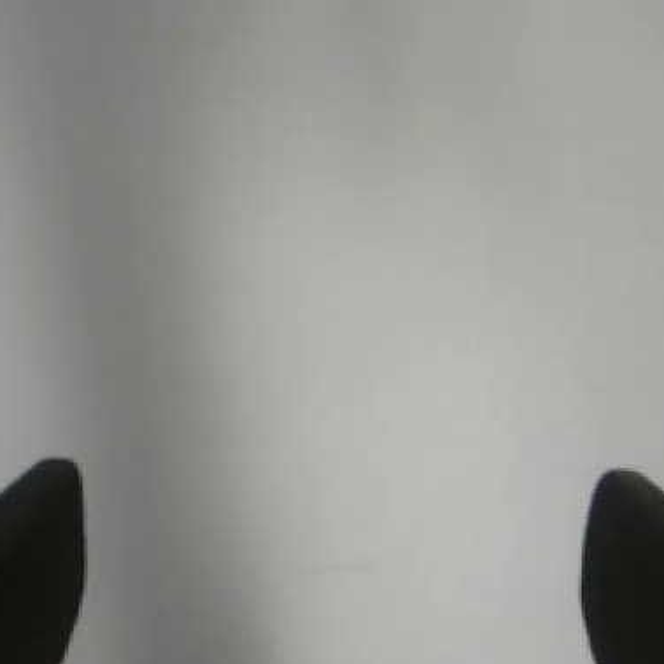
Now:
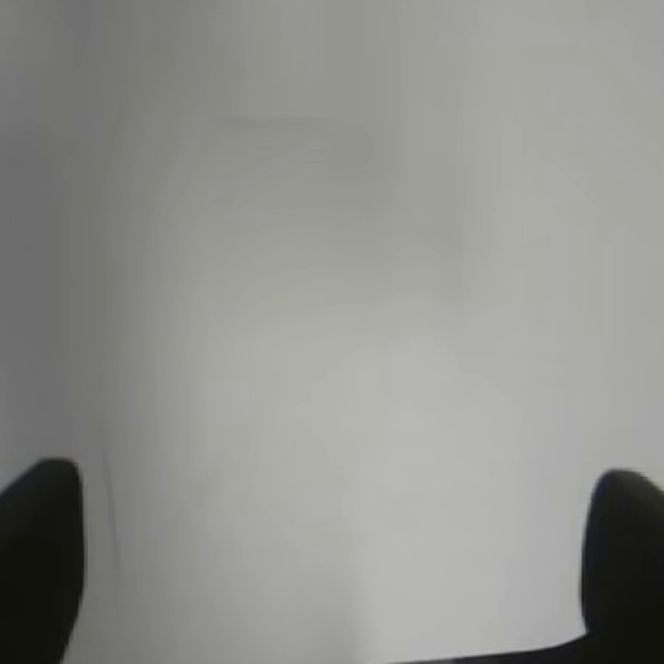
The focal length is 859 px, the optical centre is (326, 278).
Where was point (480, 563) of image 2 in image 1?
out of view
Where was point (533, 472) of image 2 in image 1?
out of view
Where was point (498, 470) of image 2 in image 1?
out of view
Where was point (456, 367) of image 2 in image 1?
out of view
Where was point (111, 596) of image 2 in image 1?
out of view
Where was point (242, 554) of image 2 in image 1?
out of view
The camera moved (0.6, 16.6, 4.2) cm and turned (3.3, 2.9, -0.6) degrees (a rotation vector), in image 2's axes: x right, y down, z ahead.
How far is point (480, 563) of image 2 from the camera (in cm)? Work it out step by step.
In image 1: out of view, so can't triangulate
Depth ≈ 26.6 cm
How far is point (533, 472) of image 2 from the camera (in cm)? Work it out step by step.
In image 1: out of view, so can't triangulate
Depth ≈ 26.4 cm
